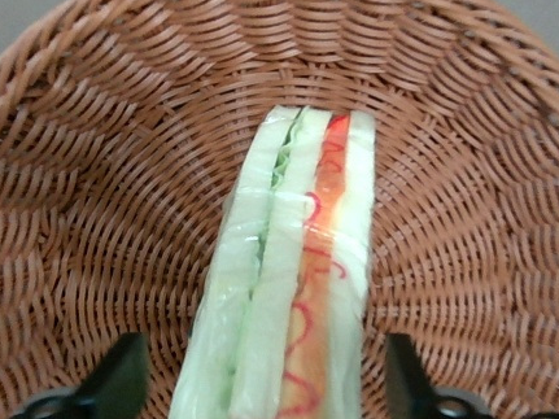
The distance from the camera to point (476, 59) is 19.4 cm.
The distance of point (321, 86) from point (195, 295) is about 11.4 cm.
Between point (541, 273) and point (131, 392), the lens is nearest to point (131, 392).
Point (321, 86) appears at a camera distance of 22.8 cm.
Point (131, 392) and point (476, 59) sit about 17.0 cm from each other.
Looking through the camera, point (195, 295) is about 24.2 cm away.
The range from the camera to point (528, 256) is 22.9 cm.
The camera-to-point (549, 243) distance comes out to 21.8 cm.
